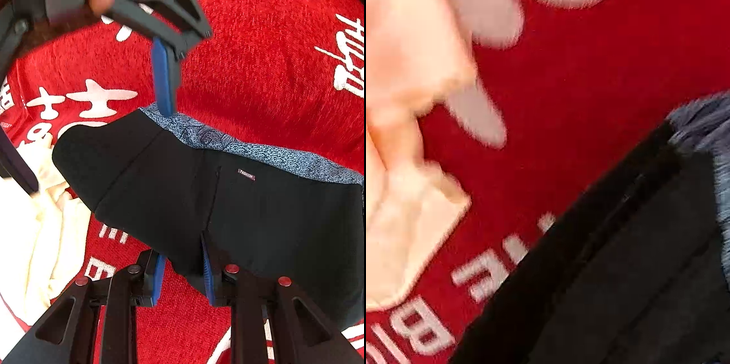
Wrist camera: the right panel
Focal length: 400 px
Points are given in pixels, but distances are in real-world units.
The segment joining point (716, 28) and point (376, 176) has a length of 0.19 m.
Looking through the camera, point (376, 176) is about 0.20 m away.
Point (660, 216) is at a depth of 0.17 m.
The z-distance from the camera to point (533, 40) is 0.20 m.
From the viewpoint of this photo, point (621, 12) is 0.19 m away.
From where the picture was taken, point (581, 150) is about 0.20 m away.
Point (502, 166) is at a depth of 0.21 m.
